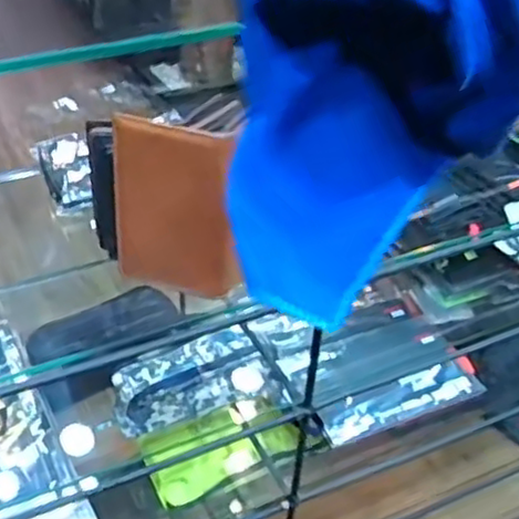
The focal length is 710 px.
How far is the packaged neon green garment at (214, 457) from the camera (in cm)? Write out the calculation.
Endpoints: (150, 481), (294, 426)
Physical size ≈ 23.7 cm
Apparent size = √((294 - 150)² + (481 - 426)²) = 154 px
Depth = focal length × physical size / apparent size = 710 × 23.7 / 154 = 109.3 cm
